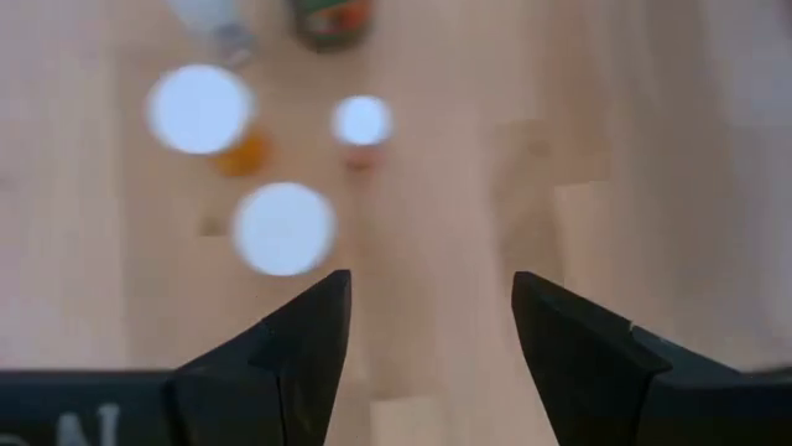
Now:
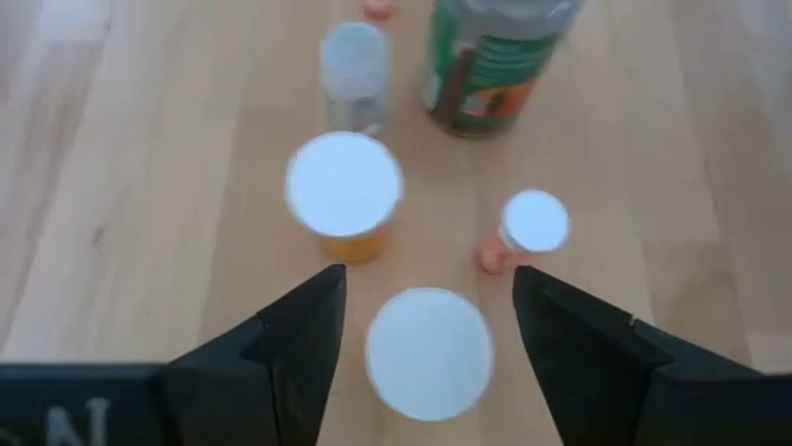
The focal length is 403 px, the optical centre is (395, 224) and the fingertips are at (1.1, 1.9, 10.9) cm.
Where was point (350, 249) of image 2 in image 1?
[238, 162]
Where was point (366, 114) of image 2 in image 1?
[228, 43]
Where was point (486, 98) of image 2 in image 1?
[325, 16]
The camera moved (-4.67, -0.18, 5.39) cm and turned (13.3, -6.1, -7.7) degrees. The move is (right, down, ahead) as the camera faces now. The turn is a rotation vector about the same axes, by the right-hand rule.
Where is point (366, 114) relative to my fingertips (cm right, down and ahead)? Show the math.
Match in image 1: (228, 43)
Lens distortion: small
Corrected for the turn = (228, 43) rotated by (-13.3, 6.1, 7.7) degrees = (303, 135)
Parallax in x = 303 − 366 = -63 px
Pixels from centre = 303 − 395 = -92 px
Depth = (focal length × move right − pixels from centre × move ahead) / parallax = (403 × (-4.67) − (-92) × 5.39) / (-63) = (-1882.01 − (-495.88)) / (-63) = -1386.13 / (-63) = 22.0 cm
Right of the camera = (x − centre x) × depth / focal length = (366 − 395) × 22.0 / 403 = -1.6 cm
Down from the camera = (y − centre y) × depth / focal length = (114 − 224) × 22.0 / 403 = -6.0 cm
From the fingertips = (right, down, depth) − fingertips = (-1.6, -6.0, 22.0) − (1.1, 1.9, 10.9) = (-2.7, -7.9, 11.1) cm
Between the fingers? no
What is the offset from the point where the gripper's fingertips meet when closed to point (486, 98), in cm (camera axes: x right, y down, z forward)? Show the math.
Match in image 1: (325, 16)
Lens distortion: small
Corrected for the turn = (325, 16) rotated by (-13.3, 6.1, 7.7) degrees = (392, 121)
Parallax in x = 392 − 486 = -94 px
Pixels from centre = 392 − 395 = -3 px
Depth = (focal length × move right − pixels from centre × move ahead) / parallax = (403 × (-4.67) − (-3) × 5.39) / (-94) = (-1882.01 − (-16.17)) / (-94) = -1865.84 / (-94) = 19.8 cm
Right of the camera = (x − centre x) × depth / focal length = (486 − 395) × 19.8 / 403 = 4.5 cm
Down from the camera = (y − centre y) × depth / focal length = (98 − 224) × 19.8 / 403 = -6.2 cm
From the fingertips = (right, down, depth) − fingertips = (4.5, -6.2, 19.8) − (1.1, 1.9, 10.9) = (3.4, -8.1, 8.9) cm
Between the fingers? no
